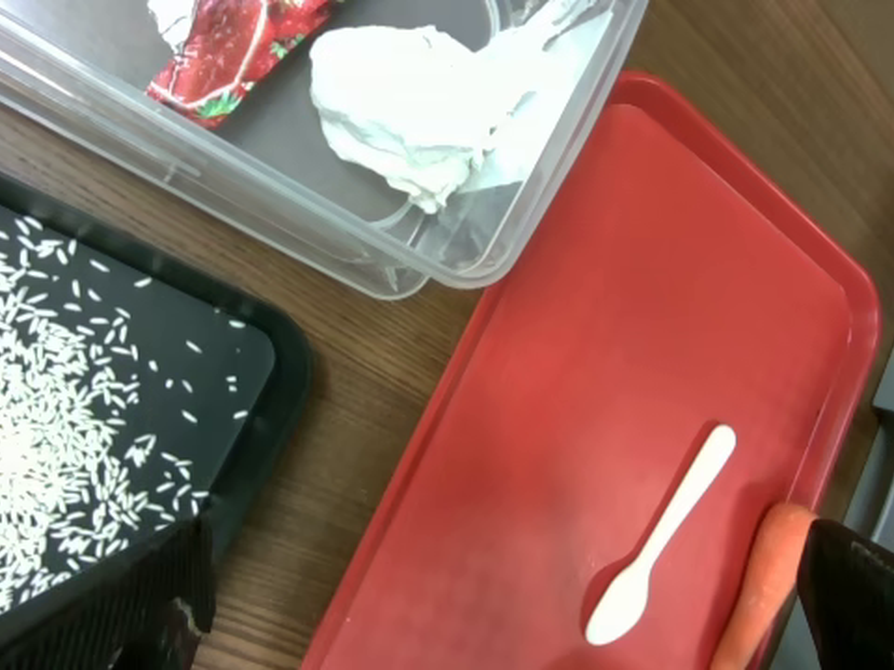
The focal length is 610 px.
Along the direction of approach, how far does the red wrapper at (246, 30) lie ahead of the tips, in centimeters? 20.4 centimeters forward.
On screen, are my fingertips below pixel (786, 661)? No.
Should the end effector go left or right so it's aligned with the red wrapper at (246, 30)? The answer is left.
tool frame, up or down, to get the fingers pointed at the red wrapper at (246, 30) Move up.
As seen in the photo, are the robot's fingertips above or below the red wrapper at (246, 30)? The robot's fingertips appear below the red wrapper at (246, 30) in the photo.
